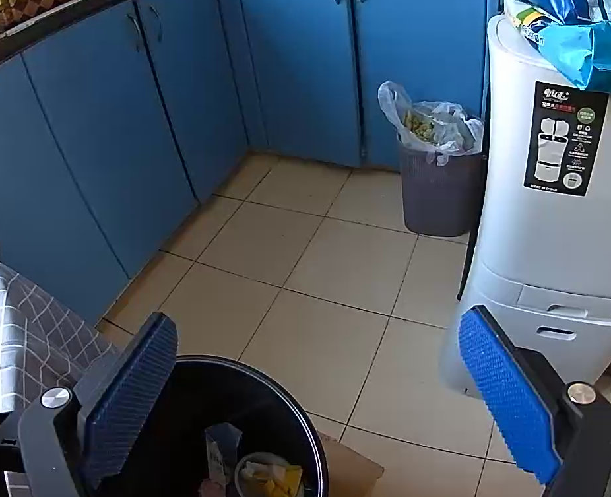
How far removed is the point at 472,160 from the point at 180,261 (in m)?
0.887

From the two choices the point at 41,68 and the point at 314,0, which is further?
the point at 314,0

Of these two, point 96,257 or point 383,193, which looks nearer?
point 96,257

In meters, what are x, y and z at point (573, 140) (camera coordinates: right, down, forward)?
(0.286, -0.107, 0.352)

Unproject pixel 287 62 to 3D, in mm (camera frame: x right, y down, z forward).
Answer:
(-61, -591, 1200)

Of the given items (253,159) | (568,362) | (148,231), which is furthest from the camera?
(253,159)

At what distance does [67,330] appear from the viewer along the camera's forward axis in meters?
0.405

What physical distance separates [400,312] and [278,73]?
2.761 ft

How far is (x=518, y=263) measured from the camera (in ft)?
1.695

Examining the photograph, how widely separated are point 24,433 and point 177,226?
1262mm

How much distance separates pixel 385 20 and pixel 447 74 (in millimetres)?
237

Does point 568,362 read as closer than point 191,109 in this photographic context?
Yes

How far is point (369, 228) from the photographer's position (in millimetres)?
1217

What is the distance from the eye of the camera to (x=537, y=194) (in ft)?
1.400

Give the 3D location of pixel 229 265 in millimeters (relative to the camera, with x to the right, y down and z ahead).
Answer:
(-224, 50, 1182)

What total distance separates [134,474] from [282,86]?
3.969 feet

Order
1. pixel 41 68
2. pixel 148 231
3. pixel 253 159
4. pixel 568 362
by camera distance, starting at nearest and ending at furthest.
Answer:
pixel 568 362 < pixel 41 68 < pixel 148 231 < pixel 253 159

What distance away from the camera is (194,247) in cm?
124.8

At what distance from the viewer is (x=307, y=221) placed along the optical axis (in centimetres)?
127.4

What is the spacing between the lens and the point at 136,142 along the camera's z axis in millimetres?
1016

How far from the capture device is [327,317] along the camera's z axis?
101.2 cm

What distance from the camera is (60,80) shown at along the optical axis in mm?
742

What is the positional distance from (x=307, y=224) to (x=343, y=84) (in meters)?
0.452
